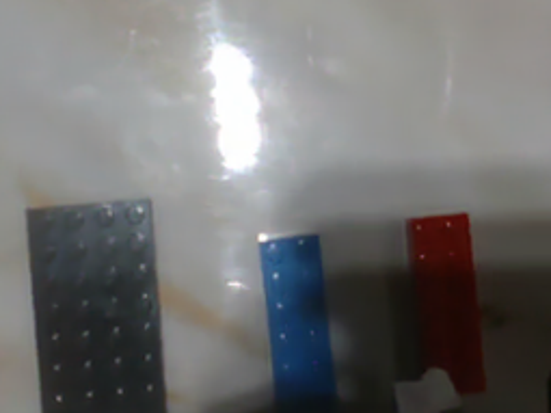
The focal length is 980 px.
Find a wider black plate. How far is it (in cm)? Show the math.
Pixel: (96, 323)
Endpoints: (34, 329), (159, 319)
Apparent size = √((159 − 34)² + (329 − 319)²) = 125 px
Physical size ≈ 3.3 cm
Distance from the camera = focal length × physical size ÷ apparent size = 980 × 3.3 ÷ 125 = 25.9 cm
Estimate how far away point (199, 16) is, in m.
0.264
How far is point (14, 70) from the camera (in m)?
0.260
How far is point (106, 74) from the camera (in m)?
0.262
